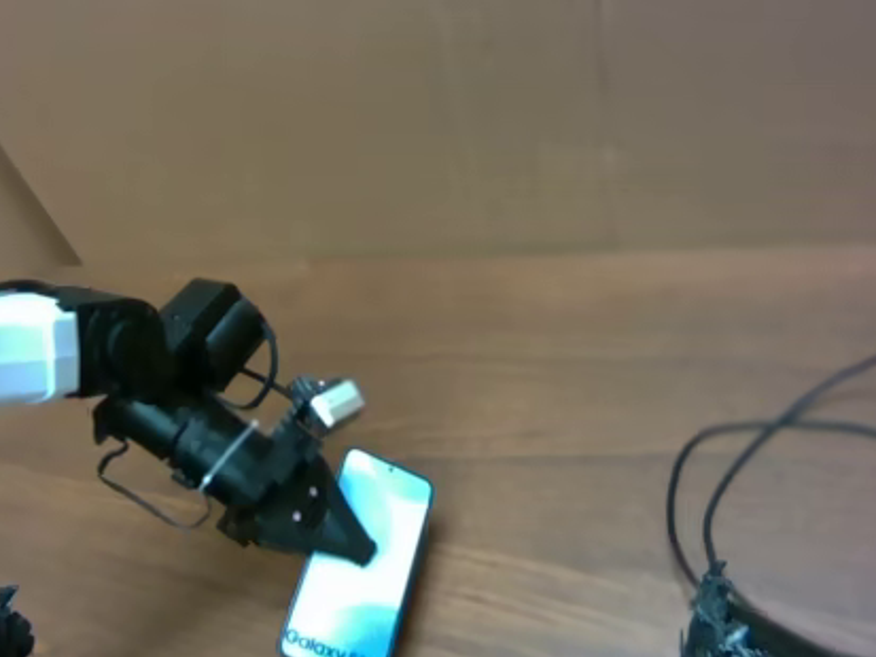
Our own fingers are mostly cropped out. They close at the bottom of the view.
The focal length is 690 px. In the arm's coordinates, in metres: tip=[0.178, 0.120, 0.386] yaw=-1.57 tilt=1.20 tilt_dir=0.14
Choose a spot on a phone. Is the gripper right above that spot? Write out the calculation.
Phone: pixel (340, 634)
Where the gripper would land: below the picture
Offset right in the picture ≈ -0.123 m
Offset up in the picture ≈ 0.144 m
Picture right, in the arm's axes = (cos(yaw), sin(yaw)) = (cos(-1.57), sin(-1.57)) = (0.001, -1.000)
Picture up, in the arm's axes = (-sin(yaw), cos(yaw)) = (1.000, 0.001)
Move = offset right * picture right + offset up * picture up = -0.123 * (0.001, -1.000) + 0.144 * (1.000, 0.001) = (0.144, 0.123) m
Target = tip + move = (0.178, 0.120) + (0.144, 0.123) = (0.322, 0.243) m
Length of the move = sqrt(0.144^2 + 0.123^2) = 0.189 m
Lined up (within 0.02 m)? 0.189 >= 0.02, so no
